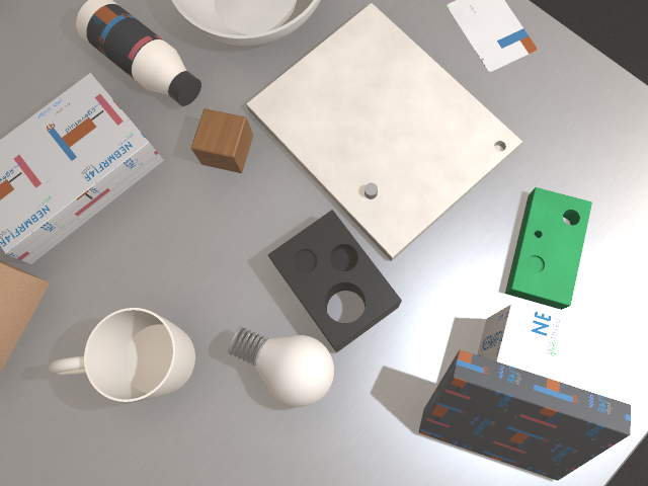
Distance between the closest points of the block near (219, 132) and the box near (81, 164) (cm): 3.7cm
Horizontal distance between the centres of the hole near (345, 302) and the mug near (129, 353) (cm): 16.9cm
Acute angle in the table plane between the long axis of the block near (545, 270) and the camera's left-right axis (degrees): 73 degrees
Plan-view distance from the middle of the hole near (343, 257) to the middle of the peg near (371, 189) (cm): 7.0cm
